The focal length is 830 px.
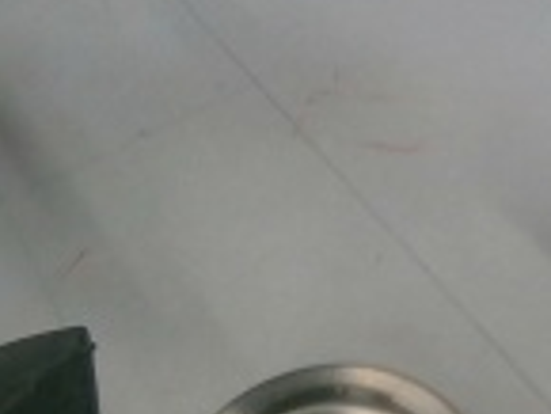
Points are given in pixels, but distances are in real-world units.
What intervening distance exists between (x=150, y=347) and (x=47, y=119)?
0.11 m

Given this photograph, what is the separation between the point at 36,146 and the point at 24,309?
7.2cm

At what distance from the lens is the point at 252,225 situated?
255 mm

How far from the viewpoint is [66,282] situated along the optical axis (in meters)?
0.26

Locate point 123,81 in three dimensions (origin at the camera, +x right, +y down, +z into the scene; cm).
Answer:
(-5.2, -4.4, 31.9)

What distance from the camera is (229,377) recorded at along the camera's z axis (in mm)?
219

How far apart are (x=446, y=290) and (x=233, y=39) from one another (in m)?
0.14

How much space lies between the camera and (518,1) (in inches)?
12.10

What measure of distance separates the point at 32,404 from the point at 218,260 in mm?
173

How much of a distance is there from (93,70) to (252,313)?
0.449ft

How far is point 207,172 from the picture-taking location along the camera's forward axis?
10.88 inches

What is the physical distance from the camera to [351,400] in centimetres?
18.4

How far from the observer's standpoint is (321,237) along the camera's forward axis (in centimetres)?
24.6

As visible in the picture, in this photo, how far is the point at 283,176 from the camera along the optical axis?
0.27 m

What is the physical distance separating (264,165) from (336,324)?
70 mm

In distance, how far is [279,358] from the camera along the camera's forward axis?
219mm

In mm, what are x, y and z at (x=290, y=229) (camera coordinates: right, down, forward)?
(5, 7, 251)

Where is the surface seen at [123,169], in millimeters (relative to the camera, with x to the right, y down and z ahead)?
(-47, -11, 286)
